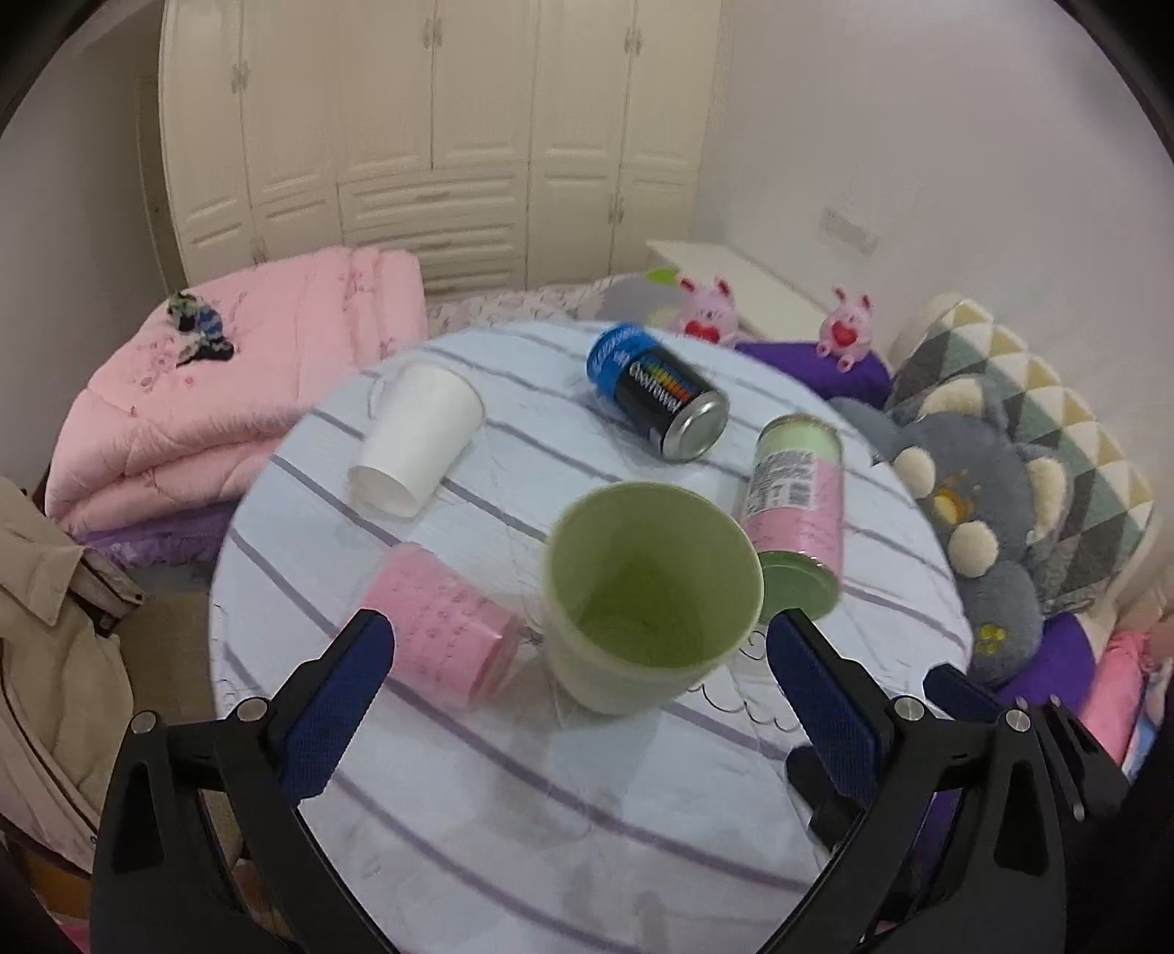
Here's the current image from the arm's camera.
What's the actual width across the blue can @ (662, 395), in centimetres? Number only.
6.0

